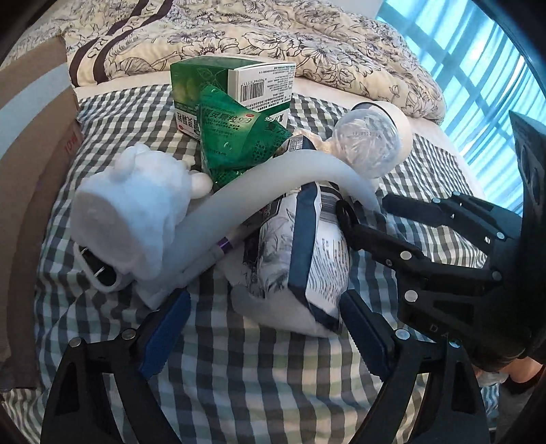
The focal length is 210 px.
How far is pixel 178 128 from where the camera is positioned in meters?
0.187

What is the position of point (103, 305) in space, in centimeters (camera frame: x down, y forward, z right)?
(4.6, 10.0, -10.5)

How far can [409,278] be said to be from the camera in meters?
0.094

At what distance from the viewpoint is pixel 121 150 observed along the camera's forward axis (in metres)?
0.163

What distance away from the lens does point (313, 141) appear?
172mm

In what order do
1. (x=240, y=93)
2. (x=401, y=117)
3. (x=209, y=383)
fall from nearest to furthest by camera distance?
(x=209, y=383) → (x=240, y=93) → (x=401, y=117)

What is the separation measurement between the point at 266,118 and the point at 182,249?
78 mm

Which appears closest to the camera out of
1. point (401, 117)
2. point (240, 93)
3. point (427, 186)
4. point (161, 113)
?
point (240, 93)

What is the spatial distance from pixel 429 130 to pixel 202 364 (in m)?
0.660

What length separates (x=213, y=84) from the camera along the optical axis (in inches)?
4.82

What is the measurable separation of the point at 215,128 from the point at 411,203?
0.488 ft

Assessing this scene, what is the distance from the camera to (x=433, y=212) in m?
0.120

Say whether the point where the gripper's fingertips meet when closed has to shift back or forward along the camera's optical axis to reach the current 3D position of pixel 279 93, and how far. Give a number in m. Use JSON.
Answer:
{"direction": "forward", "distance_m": 0.022}

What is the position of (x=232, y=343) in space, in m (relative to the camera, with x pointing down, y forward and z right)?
(0.065, 0.112, -0.019)

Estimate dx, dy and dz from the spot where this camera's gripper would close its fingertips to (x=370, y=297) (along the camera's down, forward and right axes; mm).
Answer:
(16, 17, 84)

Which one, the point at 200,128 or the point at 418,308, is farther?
the point at 200,128

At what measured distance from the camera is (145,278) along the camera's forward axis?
7.9cm

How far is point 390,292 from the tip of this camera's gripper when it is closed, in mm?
108

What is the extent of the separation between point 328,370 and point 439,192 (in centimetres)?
31.5

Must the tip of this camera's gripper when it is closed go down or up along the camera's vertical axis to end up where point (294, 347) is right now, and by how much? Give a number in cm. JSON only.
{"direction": "down", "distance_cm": 3.5}

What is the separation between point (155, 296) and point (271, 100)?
0.169 metres

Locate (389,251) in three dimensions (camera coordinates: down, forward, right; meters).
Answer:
(0.011, 0.115, 0.078)

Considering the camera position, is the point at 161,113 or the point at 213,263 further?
the point at 161,113

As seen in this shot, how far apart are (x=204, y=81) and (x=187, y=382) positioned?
20.4 centimetres

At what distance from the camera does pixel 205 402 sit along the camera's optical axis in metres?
0.087

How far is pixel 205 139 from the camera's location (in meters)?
0.103
